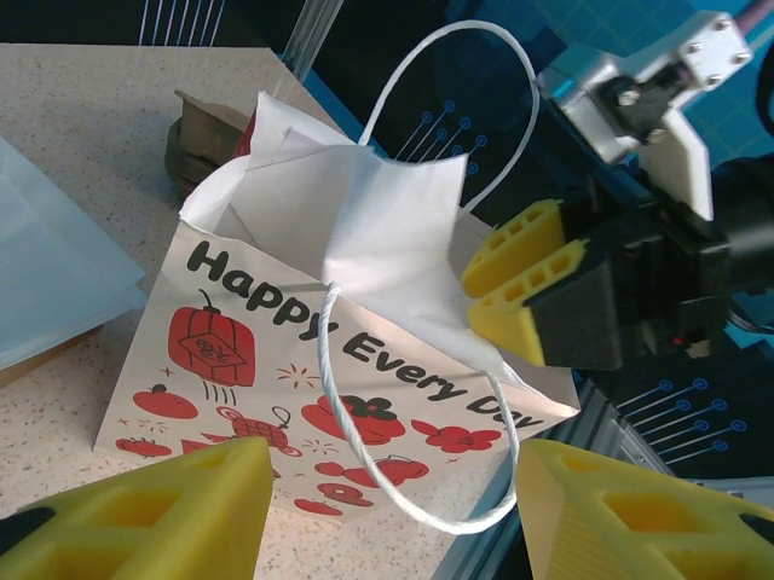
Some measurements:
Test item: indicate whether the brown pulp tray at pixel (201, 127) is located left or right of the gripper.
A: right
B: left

B

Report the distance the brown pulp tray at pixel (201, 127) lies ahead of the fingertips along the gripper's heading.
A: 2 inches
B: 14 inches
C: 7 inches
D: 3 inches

B

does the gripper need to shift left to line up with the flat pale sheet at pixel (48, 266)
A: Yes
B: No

A

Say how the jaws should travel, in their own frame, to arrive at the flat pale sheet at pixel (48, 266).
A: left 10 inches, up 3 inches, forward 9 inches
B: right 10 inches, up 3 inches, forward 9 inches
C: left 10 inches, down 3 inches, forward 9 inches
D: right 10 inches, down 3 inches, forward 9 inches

C

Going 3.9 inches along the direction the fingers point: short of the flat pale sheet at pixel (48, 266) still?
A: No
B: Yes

B

